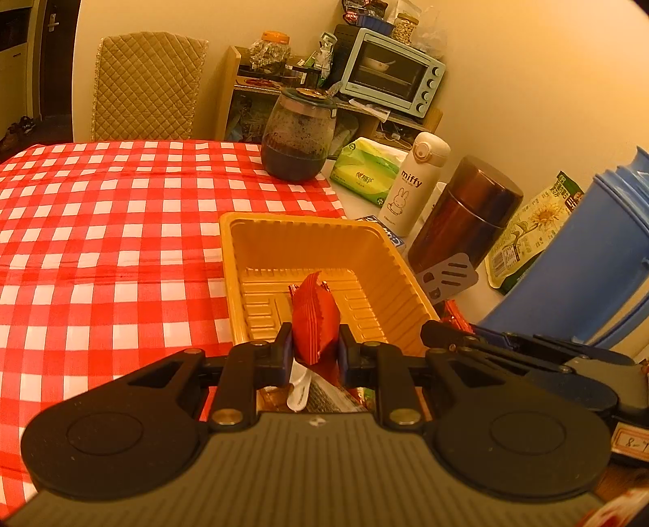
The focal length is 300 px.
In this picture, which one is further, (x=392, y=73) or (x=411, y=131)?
(x=411, y=131)

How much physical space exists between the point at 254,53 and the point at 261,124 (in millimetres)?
374

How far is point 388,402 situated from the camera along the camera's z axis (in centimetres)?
6.6

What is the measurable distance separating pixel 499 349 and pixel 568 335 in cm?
20.1

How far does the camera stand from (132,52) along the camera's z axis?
749mm

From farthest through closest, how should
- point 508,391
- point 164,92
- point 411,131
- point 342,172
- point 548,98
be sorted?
point 411,131 > point 164,92 > point 548,98 > point 342,172 > point 508,391

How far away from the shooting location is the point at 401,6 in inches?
39.13

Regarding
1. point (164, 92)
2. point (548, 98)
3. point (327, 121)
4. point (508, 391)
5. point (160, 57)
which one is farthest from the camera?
point (164, 92)

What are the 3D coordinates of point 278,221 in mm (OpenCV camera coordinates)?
(-44, -40, 346)

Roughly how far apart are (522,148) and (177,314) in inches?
43.33

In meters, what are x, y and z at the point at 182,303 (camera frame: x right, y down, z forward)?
(-0.143, 0.050, 0.300)

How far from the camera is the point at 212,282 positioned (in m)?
0.332

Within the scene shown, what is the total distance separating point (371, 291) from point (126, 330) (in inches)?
11.54

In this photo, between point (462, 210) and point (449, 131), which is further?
point (449, 131)

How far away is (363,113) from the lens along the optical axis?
1133 millimetres

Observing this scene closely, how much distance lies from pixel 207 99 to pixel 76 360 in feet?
4.146

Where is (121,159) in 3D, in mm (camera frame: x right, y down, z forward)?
(-364, -182, 462)

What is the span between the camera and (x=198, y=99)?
3.753ft

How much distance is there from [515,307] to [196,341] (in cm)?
35.5

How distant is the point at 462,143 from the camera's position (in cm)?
108.3

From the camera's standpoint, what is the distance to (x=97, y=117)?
82.9 cm

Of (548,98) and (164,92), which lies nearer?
(548,98)

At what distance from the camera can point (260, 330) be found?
307mm
